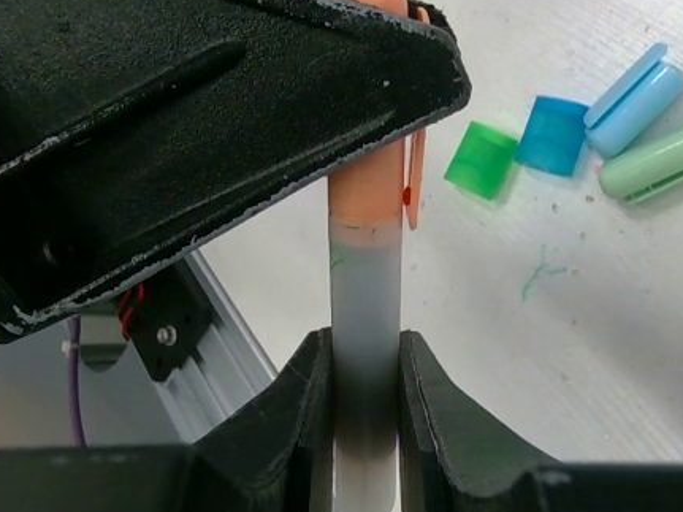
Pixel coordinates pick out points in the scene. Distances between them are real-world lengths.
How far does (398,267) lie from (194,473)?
86 mm

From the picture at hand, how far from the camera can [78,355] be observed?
1.652 ft

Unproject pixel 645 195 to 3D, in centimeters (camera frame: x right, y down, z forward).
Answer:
(11.6, -2.3, 23.2)

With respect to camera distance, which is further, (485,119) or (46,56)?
(485,119)

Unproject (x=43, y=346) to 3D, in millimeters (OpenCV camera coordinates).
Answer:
(-254, 77, 544)

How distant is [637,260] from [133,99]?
213 millimetres

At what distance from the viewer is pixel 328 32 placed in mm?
91

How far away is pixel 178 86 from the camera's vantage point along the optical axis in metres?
0.094

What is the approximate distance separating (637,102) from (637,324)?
0.087 m

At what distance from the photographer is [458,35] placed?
0.308 m

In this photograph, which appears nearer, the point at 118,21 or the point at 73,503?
the point at 73,503

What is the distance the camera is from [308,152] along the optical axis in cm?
9.8

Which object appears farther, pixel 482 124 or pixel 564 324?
pixel 482 124

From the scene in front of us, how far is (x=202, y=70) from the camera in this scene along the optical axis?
0.092 meters

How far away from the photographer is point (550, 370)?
0.263 metres

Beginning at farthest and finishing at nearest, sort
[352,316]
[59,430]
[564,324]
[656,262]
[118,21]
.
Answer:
[59,430], [564,324], [656,262], [352,316], [118,21]

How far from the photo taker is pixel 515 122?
28.3 centimetres

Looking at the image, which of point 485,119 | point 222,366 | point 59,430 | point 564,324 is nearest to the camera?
point 564,324

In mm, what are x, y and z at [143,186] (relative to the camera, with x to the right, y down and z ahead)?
(-32, -11, 101)

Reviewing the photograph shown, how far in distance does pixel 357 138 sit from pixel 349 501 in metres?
0.081

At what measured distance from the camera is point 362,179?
112mm

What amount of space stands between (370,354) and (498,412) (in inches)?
6.85

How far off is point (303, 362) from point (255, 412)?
26mm
